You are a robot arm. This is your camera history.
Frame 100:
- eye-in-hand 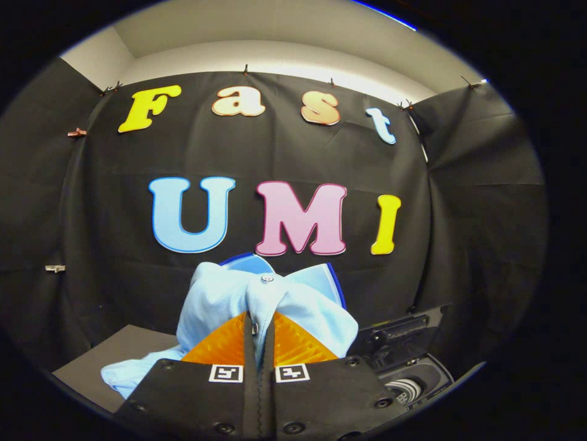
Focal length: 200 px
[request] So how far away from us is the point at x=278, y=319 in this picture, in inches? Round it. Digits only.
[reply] 5
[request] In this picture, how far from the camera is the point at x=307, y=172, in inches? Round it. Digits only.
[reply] 31
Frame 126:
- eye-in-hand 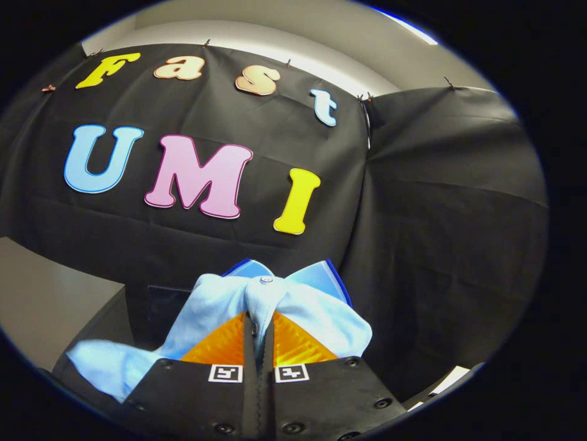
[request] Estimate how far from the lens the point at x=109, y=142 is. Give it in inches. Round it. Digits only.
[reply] 17
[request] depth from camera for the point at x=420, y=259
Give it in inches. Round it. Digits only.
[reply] 26
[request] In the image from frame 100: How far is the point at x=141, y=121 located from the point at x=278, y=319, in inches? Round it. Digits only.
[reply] 38
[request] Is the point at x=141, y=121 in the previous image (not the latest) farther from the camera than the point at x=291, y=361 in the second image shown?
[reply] yes
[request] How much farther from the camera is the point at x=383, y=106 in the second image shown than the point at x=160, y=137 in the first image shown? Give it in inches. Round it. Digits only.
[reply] 12
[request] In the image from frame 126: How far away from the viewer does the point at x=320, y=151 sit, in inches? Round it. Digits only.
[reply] 34
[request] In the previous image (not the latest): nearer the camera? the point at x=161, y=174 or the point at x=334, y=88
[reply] point at x=161, y=174
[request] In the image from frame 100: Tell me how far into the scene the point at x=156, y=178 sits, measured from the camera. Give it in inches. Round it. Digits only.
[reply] 23
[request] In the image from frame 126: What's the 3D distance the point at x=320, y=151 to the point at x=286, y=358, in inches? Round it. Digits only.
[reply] 36
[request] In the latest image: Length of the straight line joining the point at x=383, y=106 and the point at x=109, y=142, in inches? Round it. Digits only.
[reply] 53
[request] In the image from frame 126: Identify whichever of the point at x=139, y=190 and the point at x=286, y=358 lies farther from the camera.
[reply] point at x=139, y=190
